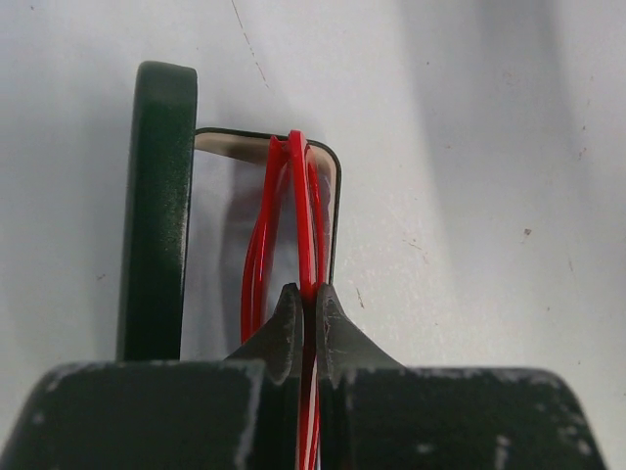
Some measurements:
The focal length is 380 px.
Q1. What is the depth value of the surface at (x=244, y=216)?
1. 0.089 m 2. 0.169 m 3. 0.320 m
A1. 2

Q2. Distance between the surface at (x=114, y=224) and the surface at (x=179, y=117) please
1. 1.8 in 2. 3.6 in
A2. 2

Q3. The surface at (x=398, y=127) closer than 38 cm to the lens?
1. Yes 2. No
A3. 1

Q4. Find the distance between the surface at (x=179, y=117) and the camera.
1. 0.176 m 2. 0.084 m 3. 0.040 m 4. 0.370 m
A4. 2

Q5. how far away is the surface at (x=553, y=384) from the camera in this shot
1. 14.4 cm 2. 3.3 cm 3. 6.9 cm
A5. 2

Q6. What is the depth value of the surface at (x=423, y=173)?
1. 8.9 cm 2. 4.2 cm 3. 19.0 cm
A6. 3

